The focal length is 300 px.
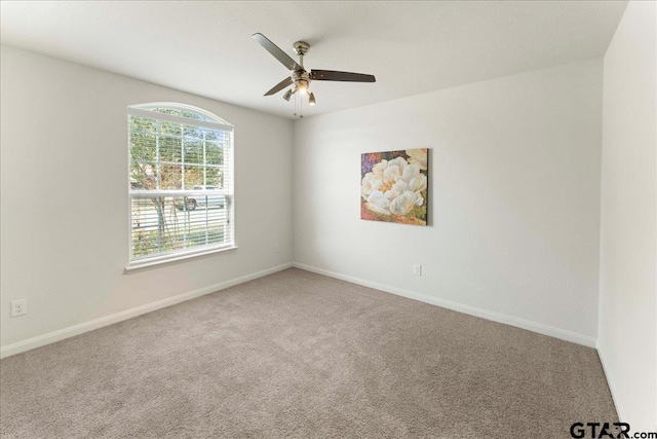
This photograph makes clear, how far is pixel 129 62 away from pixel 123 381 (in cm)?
260

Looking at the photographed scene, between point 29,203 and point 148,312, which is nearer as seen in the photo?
point 29,203

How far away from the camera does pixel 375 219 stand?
4.00m

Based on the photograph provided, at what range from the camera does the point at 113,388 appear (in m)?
2.03

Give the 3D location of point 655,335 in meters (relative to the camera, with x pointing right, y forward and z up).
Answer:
(1.40, 1.30, -0.50)

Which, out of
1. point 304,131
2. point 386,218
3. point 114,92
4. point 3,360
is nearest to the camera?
point 3,360

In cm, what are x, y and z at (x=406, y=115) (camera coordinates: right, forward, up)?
(93, 366, 125)

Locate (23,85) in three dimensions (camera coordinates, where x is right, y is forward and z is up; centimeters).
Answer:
(-246, 244, 107)

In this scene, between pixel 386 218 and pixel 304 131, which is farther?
pixel 304 131

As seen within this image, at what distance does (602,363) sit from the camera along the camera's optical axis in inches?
91.1

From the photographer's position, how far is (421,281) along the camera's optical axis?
3656 millimetres

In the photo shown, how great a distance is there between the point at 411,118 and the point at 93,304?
3.87 metres

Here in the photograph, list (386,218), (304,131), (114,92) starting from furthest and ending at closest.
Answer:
(304,131) → (386,218) → (114,92)

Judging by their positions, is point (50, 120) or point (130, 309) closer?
point (50, 120)

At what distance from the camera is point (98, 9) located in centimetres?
191

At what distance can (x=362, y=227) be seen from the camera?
418cm

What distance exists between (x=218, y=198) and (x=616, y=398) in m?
4.13

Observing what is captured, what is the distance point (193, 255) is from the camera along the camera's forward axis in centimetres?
368

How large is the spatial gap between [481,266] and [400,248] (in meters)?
0.95

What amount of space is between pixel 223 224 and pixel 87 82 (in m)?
2.04

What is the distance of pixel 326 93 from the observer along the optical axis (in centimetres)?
351

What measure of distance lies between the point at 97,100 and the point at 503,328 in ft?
14.5

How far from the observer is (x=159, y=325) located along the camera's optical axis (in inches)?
117
